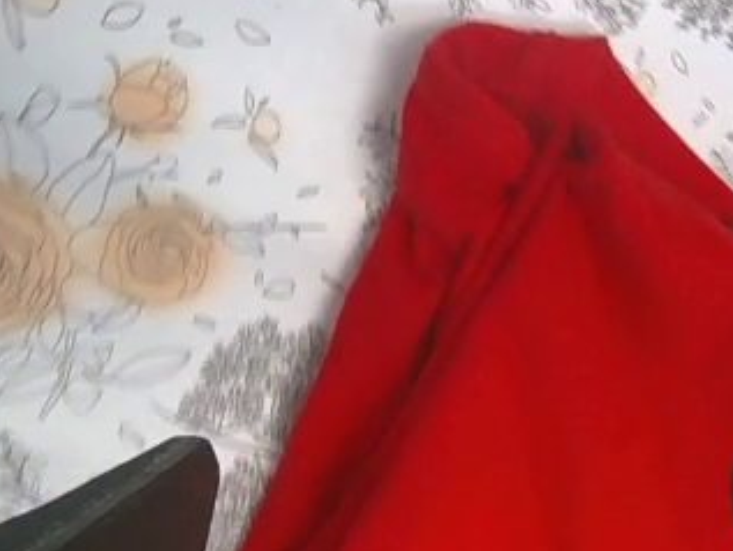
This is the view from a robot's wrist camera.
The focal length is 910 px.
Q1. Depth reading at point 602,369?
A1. Approximately 9.9 inches

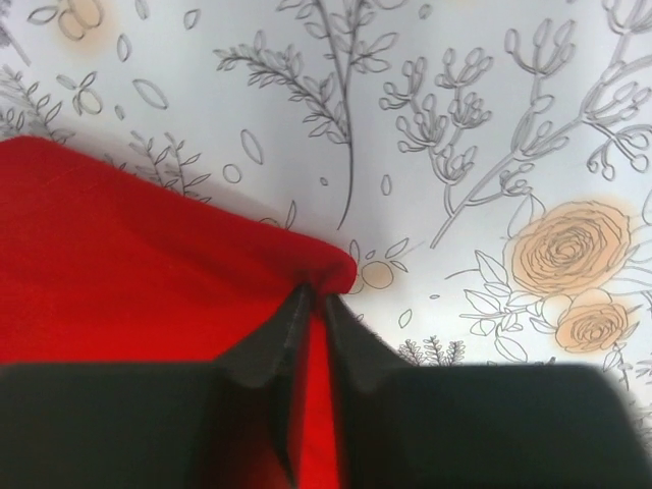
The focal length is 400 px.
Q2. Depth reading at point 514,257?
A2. Approximately 5.4 inches

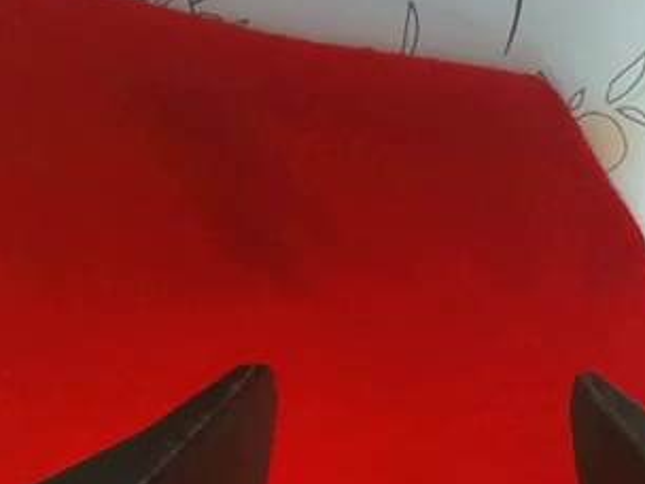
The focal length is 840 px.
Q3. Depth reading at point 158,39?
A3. Approximately 5.6 inches

